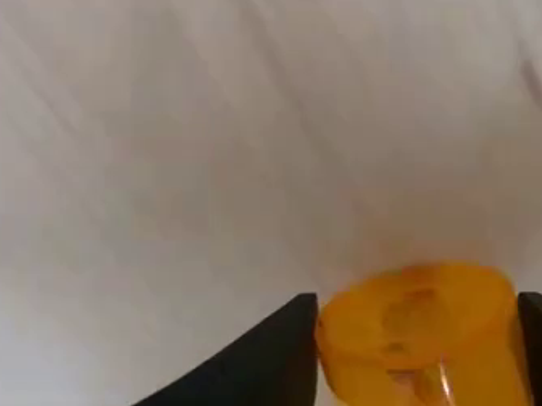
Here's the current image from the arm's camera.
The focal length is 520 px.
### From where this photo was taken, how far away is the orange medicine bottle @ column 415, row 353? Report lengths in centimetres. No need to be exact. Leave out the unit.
8

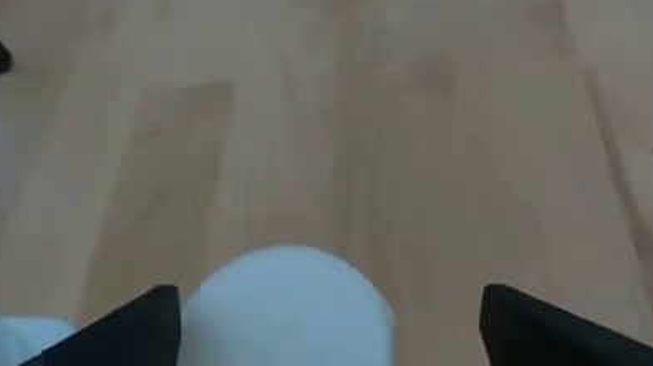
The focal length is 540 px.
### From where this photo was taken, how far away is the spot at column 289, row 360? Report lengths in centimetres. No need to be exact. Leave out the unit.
10

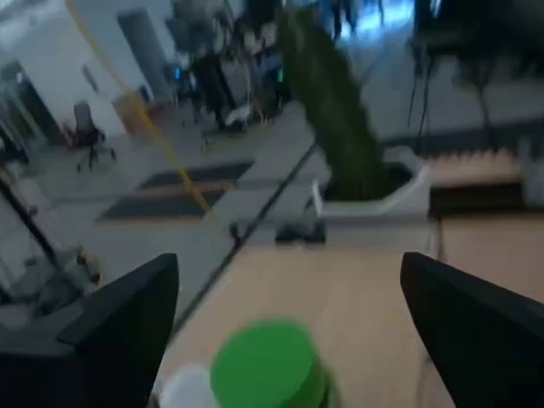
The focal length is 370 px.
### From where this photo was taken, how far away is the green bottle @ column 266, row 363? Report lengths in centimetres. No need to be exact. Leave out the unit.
14

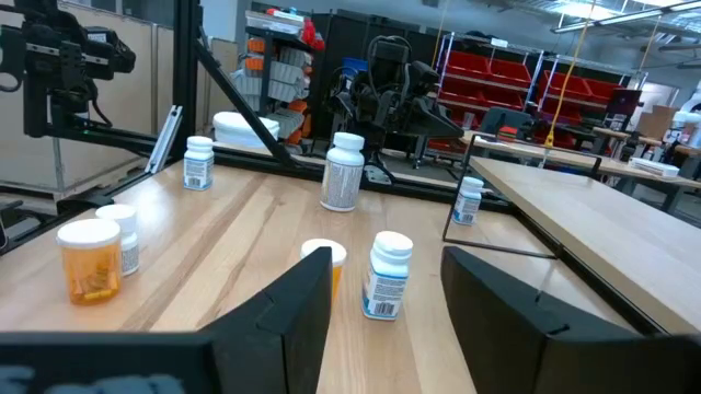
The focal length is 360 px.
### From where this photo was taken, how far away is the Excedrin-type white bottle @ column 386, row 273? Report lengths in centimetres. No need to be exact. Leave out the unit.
35

